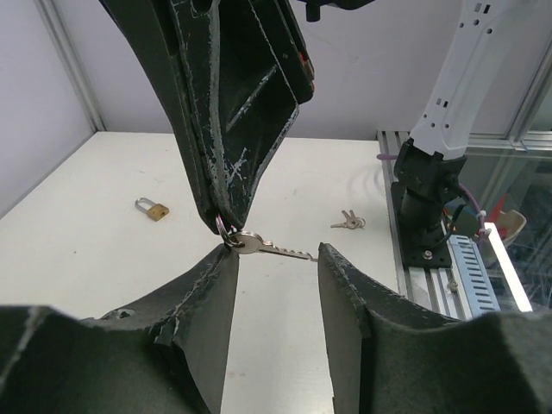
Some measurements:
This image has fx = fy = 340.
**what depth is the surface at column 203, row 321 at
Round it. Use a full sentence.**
From the lens, the surface at column 203, row 321 is about 8 centimeters away.

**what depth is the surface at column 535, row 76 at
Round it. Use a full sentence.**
From the lens, the surface at column 535, row 76 is about 67 centimeters away.

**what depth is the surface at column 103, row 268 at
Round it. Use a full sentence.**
From the lens, the surface at column 103, row 268 is about 52 centimeters away.

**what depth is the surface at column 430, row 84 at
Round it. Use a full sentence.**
From the lens, the surface at column 430, row 84 is about 72 centimeters away.

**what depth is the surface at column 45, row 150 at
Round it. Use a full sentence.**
From the lens, the surface at column 45, row 150 is about 74 centimeters away.

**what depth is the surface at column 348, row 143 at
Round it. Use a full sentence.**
From the lens, the surface at column 348, row 143 is about 76 centimeters away.

